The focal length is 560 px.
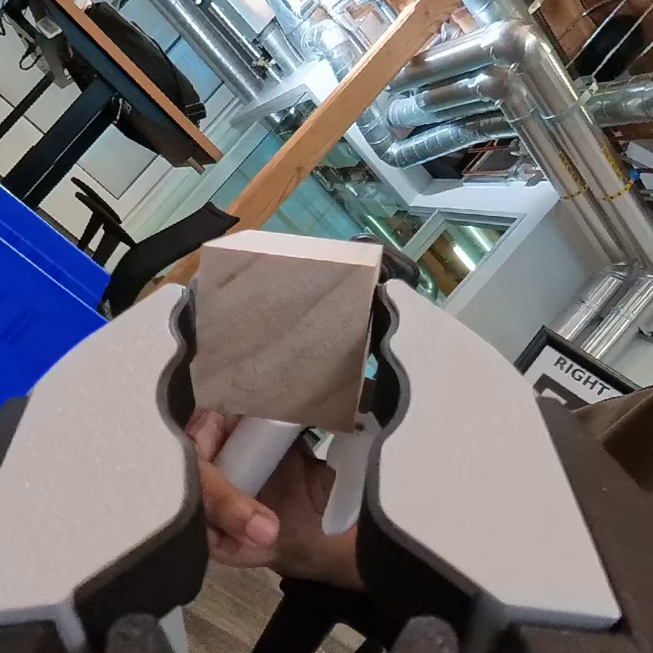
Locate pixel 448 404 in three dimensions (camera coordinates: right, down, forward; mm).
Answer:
(19, 13, 92)

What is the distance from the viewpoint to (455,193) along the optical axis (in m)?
4.464

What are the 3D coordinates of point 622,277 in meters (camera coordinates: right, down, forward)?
(1.664, -0.276, 3.330)

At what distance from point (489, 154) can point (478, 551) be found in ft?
15.202

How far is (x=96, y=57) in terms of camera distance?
1.576 meters

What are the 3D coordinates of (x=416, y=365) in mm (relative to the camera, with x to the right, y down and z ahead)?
(15, 7, 101)

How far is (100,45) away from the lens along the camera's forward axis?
1.517 m

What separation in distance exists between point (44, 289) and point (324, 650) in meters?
1.309

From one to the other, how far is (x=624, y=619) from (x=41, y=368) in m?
0.370

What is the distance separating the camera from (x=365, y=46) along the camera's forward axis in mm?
4212

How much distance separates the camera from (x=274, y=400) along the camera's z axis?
126 millimetres

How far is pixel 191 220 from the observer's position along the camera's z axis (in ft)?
7.000

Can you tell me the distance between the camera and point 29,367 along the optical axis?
0.358 m

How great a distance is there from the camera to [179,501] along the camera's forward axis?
7.3 cm

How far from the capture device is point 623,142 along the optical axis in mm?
3361
